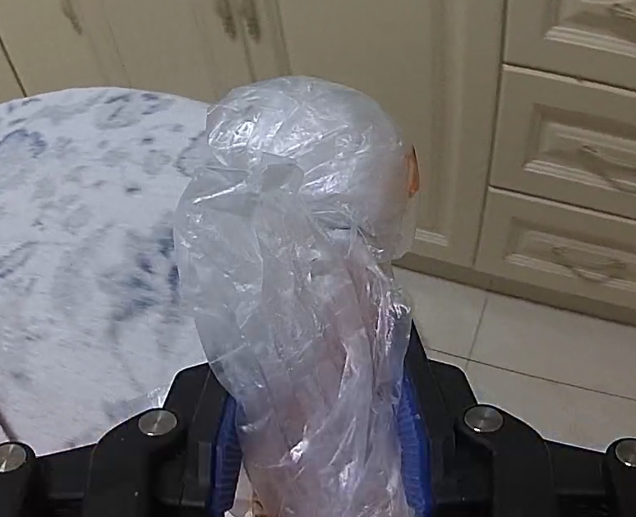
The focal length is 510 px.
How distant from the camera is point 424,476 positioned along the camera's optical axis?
0.07 meters

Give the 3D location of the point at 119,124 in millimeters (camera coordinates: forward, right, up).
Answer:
(302, -128, 84)

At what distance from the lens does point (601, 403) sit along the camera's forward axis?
823mm

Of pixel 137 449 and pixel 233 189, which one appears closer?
pixel 137 449

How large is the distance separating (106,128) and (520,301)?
895mm

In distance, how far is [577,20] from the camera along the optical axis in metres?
0.51

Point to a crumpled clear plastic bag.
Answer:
(301, 279)

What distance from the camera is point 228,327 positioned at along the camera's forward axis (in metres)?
0.10

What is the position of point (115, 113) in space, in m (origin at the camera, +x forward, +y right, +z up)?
(0.313, -0.137, 0.094)

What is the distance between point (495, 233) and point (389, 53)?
1.224 feet

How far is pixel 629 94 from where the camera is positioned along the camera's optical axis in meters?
0.55

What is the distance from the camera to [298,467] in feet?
0.30

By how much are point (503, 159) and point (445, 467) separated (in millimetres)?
728

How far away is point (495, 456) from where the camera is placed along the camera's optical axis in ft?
0.24

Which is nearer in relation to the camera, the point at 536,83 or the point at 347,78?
the point at 536,83

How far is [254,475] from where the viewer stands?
0.314ft

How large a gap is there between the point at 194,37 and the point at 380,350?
0.84 meters

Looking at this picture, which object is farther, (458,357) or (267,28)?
(458,357)
